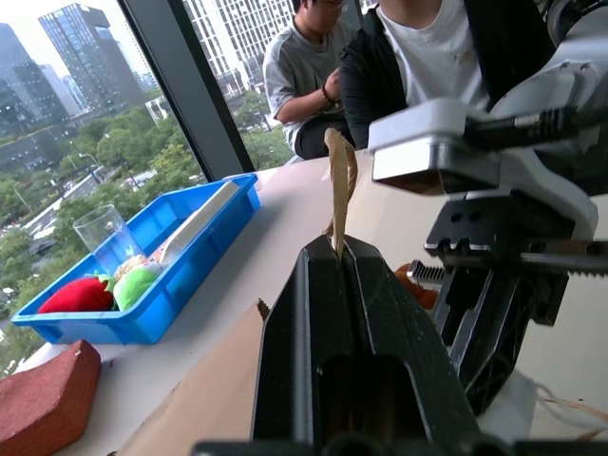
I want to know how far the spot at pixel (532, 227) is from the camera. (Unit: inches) 6.1 inches
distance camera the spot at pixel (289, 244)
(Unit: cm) 50.5 centimetres
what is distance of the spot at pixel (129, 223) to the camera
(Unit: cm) 64.9 centimetres
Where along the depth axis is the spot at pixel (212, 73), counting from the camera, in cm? 98.9 centimetres
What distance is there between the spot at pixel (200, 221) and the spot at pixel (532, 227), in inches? 17.1 inches
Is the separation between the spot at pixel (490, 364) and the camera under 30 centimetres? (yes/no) Yes
